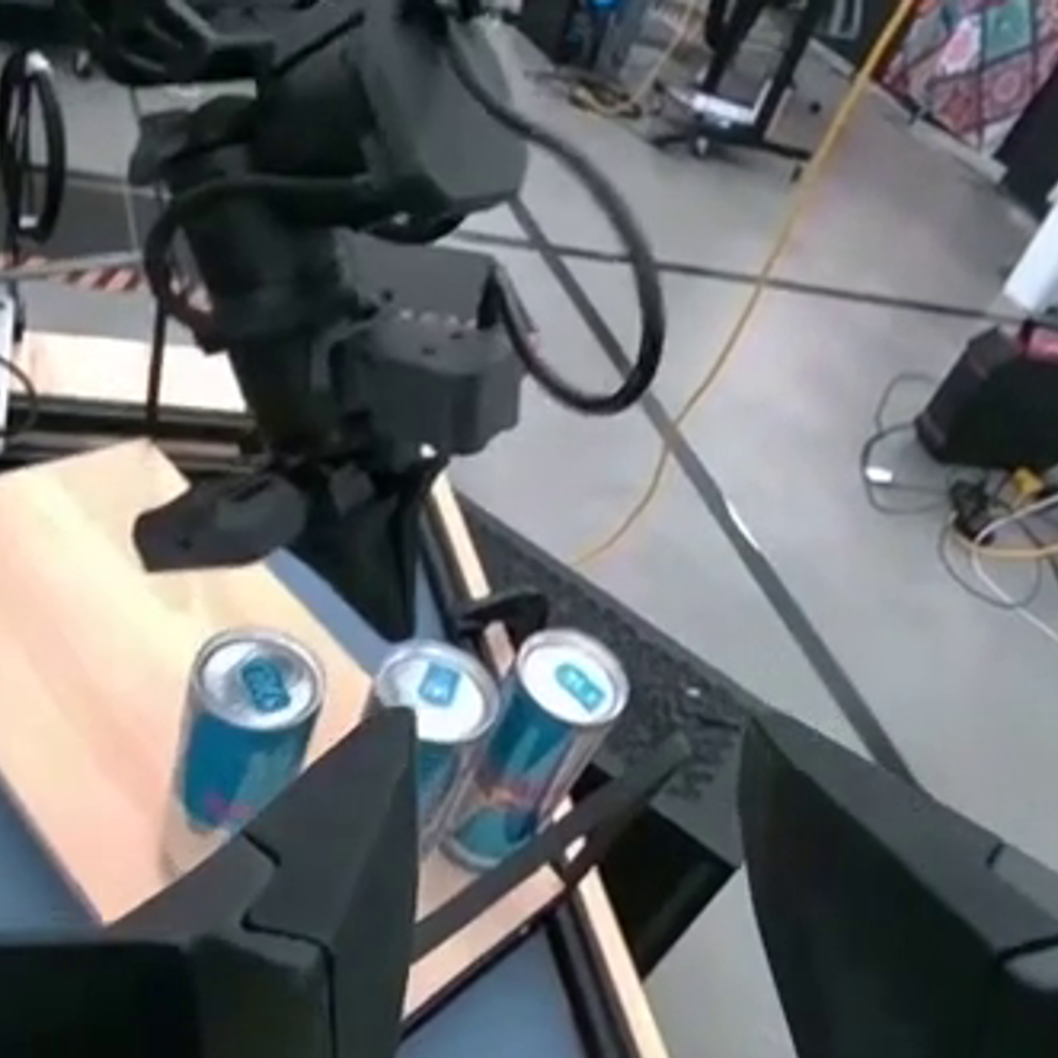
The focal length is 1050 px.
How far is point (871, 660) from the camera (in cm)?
231.1
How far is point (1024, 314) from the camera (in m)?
4.247
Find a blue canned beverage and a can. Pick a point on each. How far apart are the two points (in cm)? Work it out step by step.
Blue canned beverage: pixel (433, 682), depth ~ 43.7 cm
Can: pixel (254, 682), depth ~ 41.1 cm
Offset in the image plane ~ 6.9 cm
Depth offset = 43.7 - 41.1 = 2.6 cm
Straight-line distance = sqrt(offset in the image plane**2 + depth offset**2) = sqrt(6.9**2 + 2.6**2) = 7.4 cm
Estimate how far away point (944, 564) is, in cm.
269.3
